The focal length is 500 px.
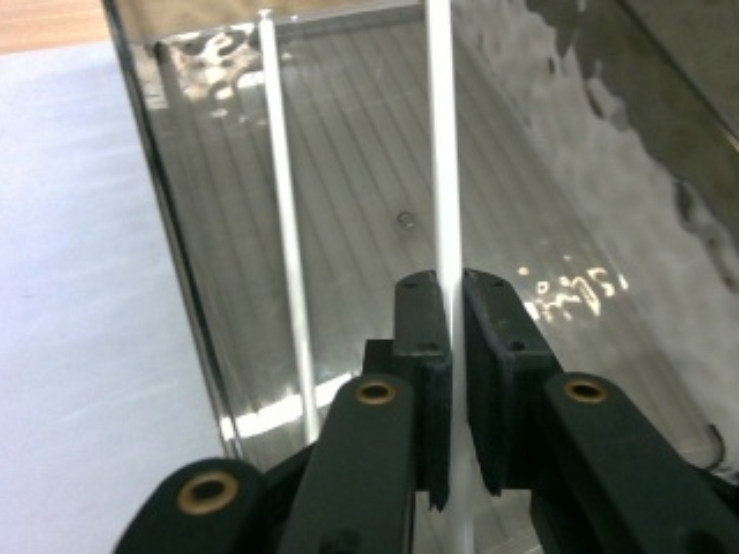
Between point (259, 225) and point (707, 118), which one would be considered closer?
point (707, 118)

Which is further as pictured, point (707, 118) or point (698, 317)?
point (698, 317)

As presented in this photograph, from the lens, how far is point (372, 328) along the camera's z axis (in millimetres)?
181

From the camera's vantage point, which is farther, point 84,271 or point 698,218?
point 84,271

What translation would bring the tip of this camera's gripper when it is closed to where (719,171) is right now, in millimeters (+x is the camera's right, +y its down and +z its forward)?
(86, -39, 29)

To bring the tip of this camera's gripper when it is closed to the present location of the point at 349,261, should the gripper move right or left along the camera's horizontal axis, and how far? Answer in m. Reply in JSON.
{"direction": "left", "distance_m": 0.026}

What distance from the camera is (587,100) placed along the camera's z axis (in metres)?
0.18

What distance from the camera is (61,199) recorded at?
198mm

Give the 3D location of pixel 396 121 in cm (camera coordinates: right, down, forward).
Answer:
(1.2, -7.0, 22.5)

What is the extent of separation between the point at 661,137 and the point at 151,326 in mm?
184

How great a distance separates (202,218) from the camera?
0.20m

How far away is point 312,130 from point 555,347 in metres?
0.14

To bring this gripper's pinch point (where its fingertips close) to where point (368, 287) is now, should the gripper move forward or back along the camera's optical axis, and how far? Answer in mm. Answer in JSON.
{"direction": "forward", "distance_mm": 75}

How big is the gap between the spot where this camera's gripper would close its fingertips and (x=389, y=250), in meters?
0.09

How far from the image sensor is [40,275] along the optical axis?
184mm

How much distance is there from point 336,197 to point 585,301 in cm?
10.8

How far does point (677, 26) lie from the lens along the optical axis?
0.20 m

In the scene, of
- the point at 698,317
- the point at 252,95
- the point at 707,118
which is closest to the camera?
the point at 707,118

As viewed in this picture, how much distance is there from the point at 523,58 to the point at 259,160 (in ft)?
0.40

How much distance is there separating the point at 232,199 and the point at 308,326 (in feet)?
0.20

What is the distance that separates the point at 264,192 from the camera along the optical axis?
0.667 ft

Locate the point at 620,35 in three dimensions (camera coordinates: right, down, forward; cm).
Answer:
(8.4, -8.1, 16.1)

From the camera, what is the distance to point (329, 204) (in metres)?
0.20

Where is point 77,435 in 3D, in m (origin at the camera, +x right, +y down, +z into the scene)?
(-0.090, 0.049, 0.162)

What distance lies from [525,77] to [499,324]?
175mm

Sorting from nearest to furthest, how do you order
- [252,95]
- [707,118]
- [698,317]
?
[707,118]
[698,317]
[252,95]

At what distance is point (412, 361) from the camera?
0.07 metres
